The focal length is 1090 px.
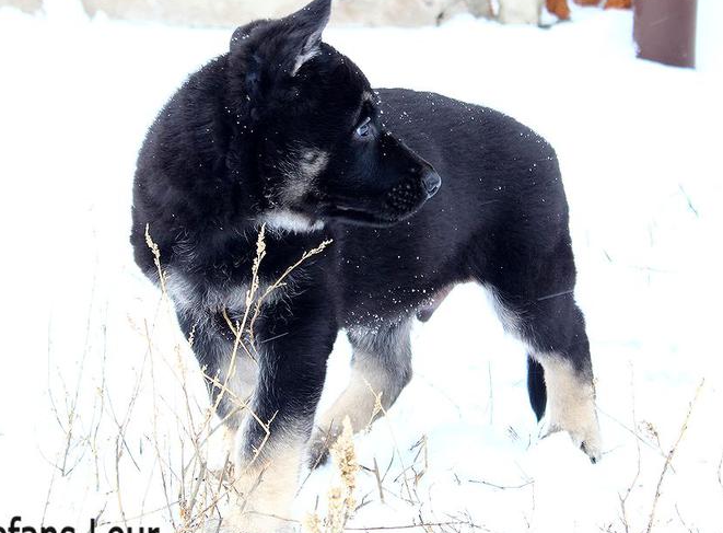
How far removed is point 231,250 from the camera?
9.99 ft

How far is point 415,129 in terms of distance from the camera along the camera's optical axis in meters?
3.57

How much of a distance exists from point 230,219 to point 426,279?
2.72ft

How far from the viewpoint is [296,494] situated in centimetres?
313

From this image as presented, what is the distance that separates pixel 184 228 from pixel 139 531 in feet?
2.73

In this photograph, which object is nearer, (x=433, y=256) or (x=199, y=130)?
(x=199, y=130)

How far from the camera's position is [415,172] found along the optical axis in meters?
3.15

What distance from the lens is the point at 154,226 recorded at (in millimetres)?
3065

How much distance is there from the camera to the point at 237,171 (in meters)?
3.00

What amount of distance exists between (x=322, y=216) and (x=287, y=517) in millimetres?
857

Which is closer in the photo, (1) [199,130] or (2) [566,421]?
(1) [199,130]

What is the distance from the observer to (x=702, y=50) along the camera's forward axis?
6431 millimetres

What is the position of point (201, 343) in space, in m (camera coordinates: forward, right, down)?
(3.38, -0.50, 0.24)

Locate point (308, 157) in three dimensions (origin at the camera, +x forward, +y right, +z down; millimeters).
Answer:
(3050, -147, -307)

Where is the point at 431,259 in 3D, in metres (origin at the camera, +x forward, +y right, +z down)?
(3.56, 0.23, -0.02)

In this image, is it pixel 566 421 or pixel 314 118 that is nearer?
pixel 314 118

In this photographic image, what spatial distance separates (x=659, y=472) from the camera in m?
3.28

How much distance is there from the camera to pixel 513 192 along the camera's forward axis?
3.69m

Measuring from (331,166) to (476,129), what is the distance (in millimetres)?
783

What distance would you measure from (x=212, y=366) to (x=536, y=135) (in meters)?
1.43

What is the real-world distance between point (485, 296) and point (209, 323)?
1.12 metres
